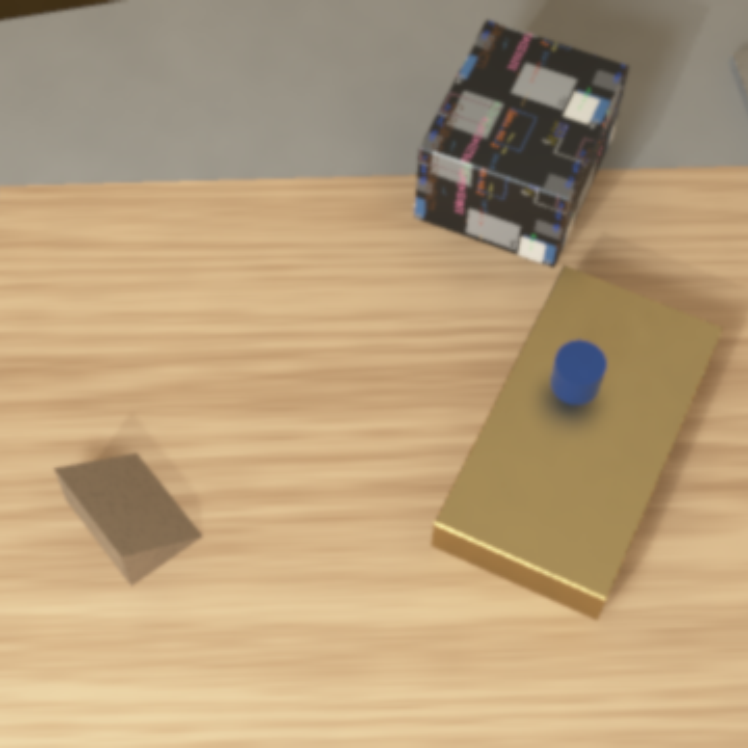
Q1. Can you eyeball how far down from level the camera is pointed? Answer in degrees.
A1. 61°

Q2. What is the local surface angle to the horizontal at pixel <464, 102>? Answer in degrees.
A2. 0°

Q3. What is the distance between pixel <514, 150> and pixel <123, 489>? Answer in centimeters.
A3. 24 cm

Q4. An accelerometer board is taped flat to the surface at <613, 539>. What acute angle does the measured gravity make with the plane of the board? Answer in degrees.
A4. 90°

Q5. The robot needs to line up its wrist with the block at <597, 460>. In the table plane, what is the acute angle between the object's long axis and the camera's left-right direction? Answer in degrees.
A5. 64°

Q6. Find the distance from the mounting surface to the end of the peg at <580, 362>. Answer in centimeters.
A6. 2 cm

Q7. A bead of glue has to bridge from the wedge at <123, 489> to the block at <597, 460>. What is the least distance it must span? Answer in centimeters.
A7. 10 cm

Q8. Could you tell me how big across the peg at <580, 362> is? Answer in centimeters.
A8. 2 cm

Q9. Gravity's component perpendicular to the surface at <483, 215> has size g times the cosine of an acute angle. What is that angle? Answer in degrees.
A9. 90°

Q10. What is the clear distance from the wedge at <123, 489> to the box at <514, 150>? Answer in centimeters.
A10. 19 cm

